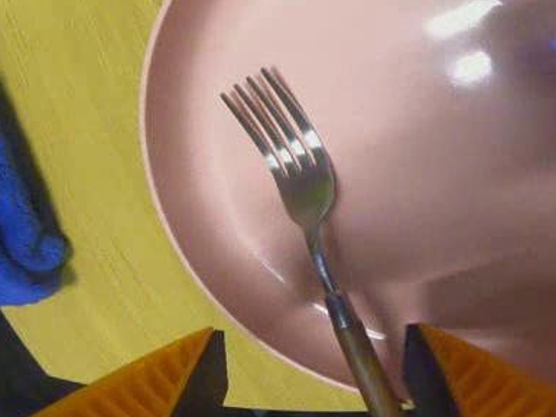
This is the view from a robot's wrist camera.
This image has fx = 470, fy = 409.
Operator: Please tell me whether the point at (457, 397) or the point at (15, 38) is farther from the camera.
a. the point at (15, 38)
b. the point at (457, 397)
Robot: a. the point at (15, 38)
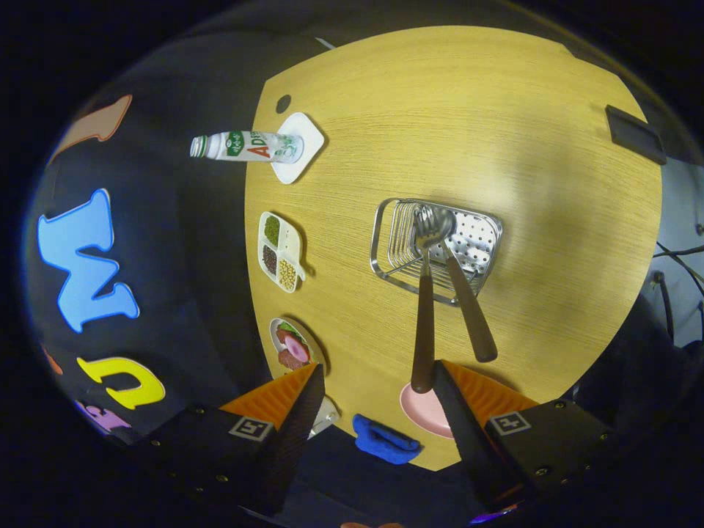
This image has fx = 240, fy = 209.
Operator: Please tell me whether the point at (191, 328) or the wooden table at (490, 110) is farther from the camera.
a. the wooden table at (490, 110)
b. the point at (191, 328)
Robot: b. the point at (191, 328)
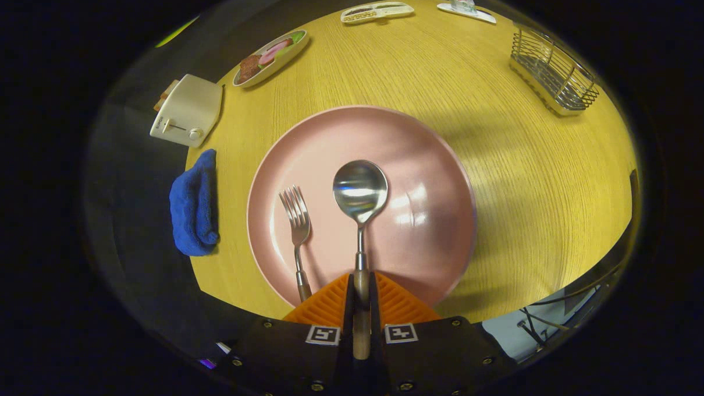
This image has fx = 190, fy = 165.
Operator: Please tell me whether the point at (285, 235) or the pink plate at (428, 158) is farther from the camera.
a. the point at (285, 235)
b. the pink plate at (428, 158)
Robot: a. the point at (285, 235)
